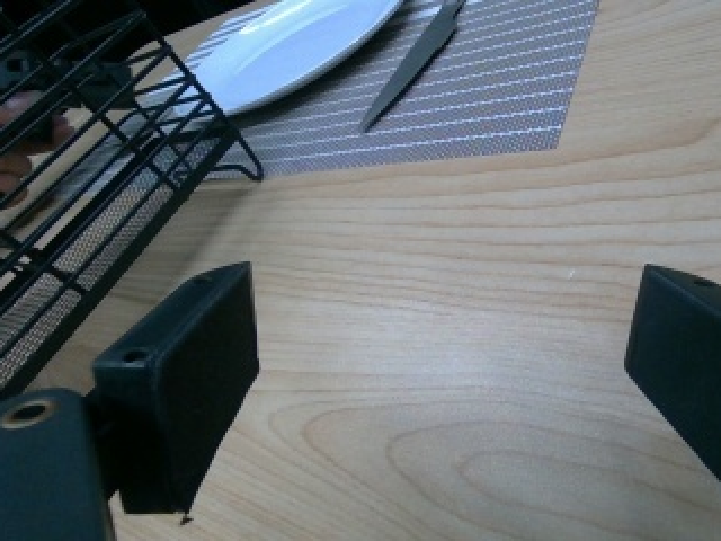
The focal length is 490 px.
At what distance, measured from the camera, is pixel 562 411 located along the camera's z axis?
118mm

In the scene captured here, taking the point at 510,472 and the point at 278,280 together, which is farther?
the point at 278,280

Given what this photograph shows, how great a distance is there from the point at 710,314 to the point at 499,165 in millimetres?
126

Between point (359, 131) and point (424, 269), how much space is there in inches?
4.42

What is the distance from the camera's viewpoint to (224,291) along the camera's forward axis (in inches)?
3.46

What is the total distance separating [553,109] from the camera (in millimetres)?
195

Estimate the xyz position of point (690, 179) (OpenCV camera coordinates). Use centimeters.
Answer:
(10.1, -2.8, 14.3)

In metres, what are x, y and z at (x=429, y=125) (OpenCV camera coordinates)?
(0.033, -0.069, 0.230)

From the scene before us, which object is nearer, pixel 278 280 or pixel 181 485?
pixel 181 485

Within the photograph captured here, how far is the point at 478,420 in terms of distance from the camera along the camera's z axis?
0.127 m

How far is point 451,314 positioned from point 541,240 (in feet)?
0.125

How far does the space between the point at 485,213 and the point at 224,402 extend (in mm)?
120

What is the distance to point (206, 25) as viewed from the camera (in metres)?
0.638

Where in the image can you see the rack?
(52, 170)

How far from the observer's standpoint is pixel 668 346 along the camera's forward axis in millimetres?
82

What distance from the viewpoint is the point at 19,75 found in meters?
0.350

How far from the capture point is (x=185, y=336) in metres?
0.073

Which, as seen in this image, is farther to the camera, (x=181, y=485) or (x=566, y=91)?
(x=566, y=91)
